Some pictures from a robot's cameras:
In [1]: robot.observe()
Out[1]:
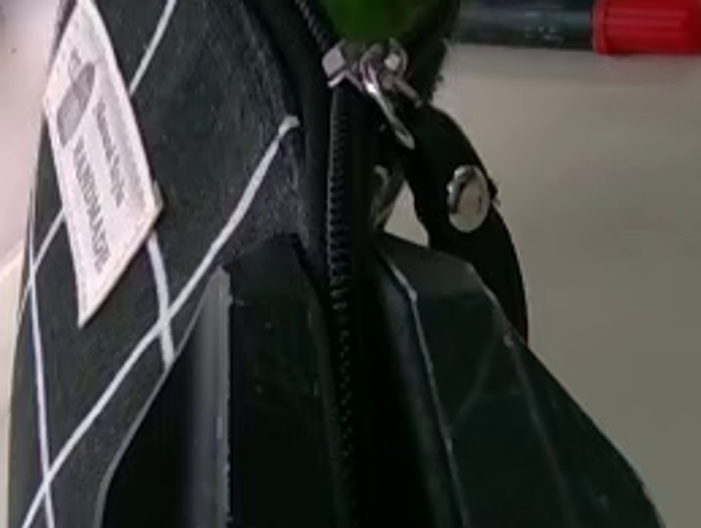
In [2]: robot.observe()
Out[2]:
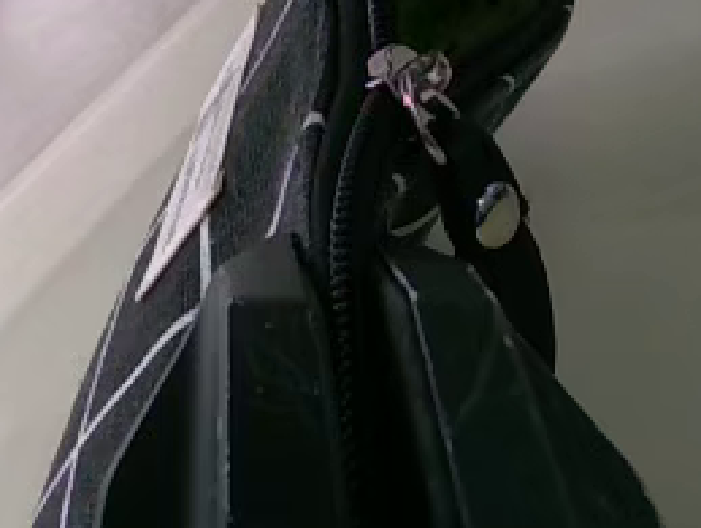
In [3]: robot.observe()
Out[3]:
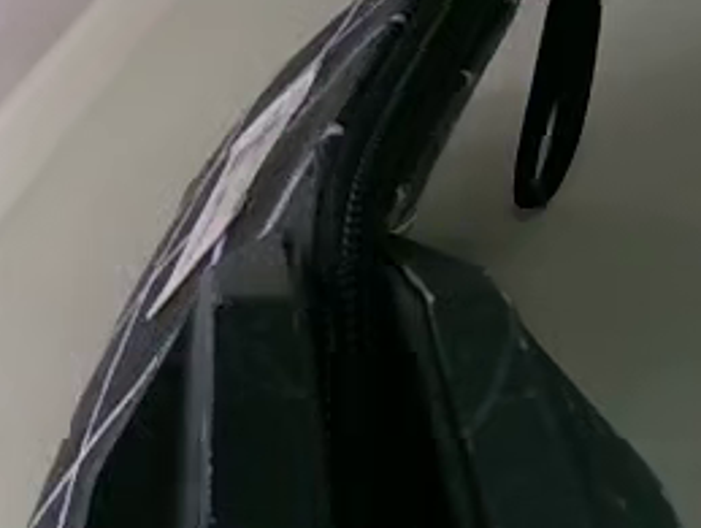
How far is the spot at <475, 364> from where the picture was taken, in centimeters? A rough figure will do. 7 centimeters
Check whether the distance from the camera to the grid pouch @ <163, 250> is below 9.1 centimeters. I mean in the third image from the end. No
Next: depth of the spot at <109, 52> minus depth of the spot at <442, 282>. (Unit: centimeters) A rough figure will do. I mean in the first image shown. 9 centimeters
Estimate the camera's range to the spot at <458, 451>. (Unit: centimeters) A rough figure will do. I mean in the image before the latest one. 7 centimeters
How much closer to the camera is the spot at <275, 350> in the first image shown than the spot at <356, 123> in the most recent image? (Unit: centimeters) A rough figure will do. 3 centimeters
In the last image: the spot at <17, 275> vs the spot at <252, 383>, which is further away The spot at <17, 275>
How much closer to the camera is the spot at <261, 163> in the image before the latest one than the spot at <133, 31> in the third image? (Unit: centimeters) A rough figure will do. 31 centimeters
